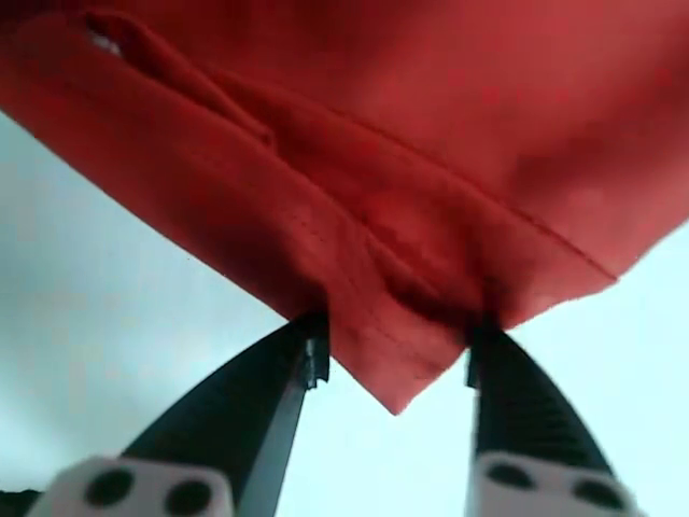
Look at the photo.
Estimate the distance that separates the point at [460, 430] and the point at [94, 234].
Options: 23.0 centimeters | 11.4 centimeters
11.4 centimeters
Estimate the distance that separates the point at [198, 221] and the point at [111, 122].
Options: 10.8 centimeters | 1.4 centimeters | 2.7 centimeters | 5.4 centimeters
2.7 centimeters
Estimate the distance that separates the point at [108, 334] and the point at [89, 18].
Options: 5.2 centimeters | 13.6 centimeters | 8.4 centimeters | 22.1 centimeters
8.4 centimeters
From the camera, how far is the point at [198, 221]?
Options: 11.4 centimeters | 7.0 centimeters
11.4 centimeters
